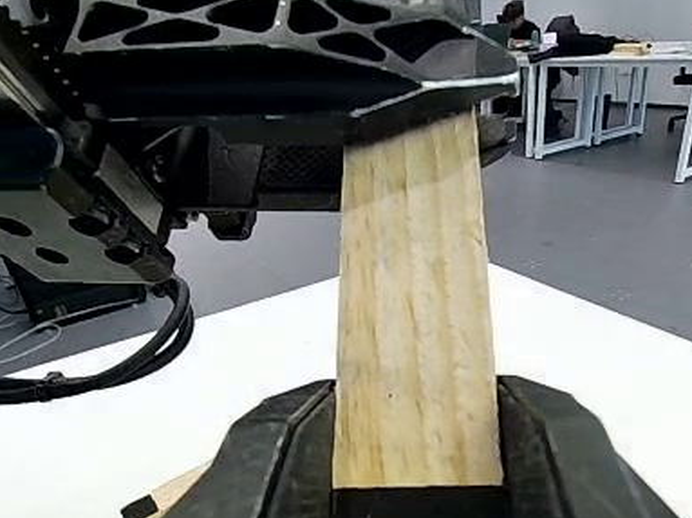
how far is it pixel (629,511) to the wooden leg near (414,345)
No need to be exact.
49 millimetres
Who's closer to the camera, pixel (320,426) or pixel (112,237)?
Pixel (320,426)
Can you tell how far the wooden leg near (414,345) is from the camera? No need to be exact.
97 millimetres
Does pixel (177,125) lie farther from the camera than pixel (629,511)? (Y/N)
Y
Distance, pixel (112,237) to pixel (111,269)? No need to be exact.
13 millimetres
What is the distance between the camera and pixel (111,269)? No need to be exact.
141 millimetres
